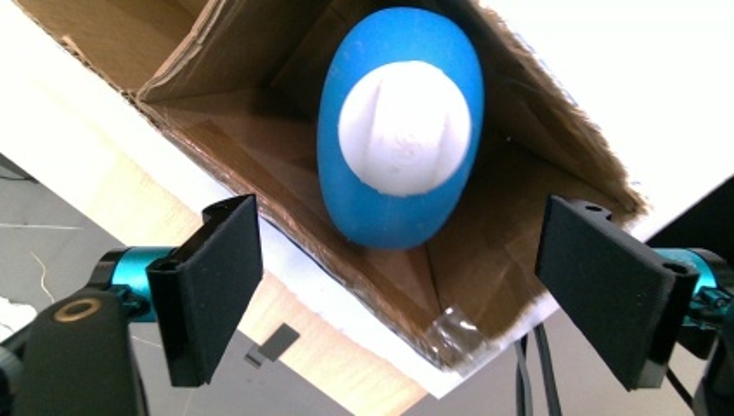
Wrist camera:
### How far is the spot at pixel (x=575, y=117) from me, looking through this camera?
Maybe 4.6 inches.

### What's the as-the-crow-flies distance from the spot at pixel (x=77, y=193) to the spot at pixel (x=655, y=117)?
18.7 inches or so.

### depth from camera for the spot at pixel (x=137, y=47)
The camera is 6.1 inches from the spot at pixel (x=137, y=47).

### Depth reading at the spot at pixel (x=655, y=117)?
That's 10.7 inches.

### Looking at this photo, would you say the spot at pixel (x=28, y=156) is nearer to the camera than the spot at pixel (x=670, y=141)? Return a boolean.
False

